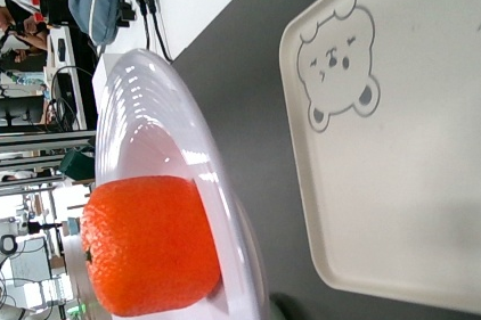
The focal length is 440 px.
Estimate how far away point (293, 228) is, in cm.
51.1
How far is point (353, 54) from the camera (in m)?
0.38
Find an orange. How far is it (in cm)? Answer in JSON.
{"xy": [145, 228], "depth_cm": 18.5}
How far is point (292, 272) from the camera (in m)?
0.53
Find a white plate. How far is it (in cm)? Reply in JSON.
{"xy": [153, 133], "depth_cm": 21.6}
